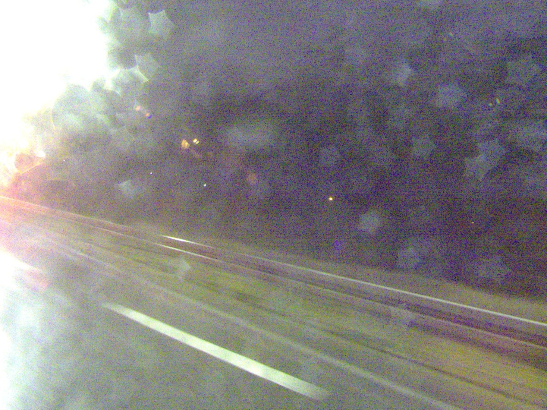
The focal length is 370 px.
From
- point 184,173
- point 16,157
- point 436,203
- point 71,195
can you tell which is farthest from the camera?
point 71,195

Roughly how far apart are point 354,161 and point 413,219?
4686 mm

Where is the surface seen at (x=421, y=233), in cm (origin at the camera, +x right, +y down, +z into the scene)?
(645, 119, 1586)

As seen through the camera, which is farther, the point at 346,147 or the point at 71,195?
the point at 71,195

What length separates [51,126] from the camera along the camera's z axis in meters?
19.3

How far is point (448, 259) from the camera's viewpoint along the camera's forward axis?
1321 centimetres

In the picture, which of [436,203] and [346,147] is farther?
[346,147]

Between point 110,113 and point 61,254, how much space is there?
27709 mm

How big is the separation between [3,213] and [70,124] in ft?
74.1

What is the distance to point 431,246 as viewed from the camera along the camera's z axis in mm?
13929

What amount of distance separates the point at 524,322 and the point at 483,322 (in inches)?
53.6

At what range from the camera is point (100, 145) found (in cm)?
2503

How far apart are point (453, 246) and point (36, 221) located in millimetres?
17036

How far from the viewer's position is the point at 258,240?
757 inches

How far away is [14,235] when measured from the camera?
11595 millimetres

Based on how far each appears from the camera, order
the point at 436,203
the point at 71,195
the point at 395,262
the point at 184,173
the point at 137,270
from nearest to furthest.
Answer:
the point at 137,270 → the point at 436,203 → the point at 395,262 → the point at 184,173 → the point at 71,195

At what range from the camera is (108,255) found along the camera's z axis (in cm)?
890

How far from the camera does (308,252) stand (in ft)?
57.7

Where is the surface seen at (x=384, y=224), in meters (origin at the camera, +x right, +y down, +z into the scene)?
(5.03, 0.87, 16.51)

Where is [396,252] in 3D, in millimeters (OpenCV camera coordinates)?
(5085, 1878, 15053)

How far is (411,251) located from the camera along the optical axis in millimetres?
14730

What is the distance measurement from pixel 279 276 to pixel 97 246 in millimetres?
6771

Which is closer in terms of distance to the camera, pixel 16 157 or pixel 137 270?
pixel 137 270
